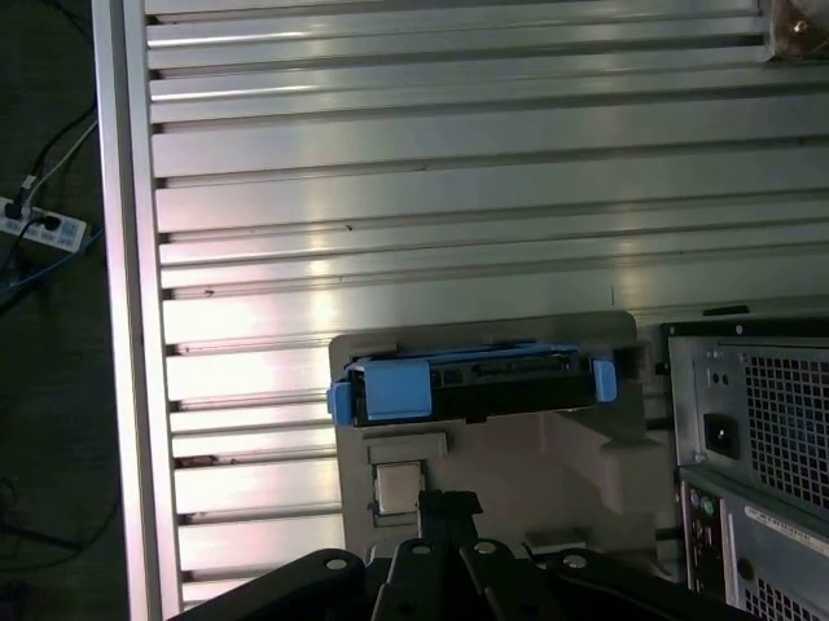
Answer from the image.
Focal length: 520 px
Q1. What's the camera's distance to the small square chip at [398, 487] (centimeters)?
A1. 35 cm.

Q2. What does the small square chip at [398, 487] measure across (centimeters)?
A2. 3 cm.

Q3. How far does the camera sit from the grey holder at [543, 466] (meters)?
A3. 0.36 m.

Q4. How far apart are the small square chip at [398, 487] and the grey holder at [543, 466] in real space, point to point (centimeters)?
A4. 10 cm.

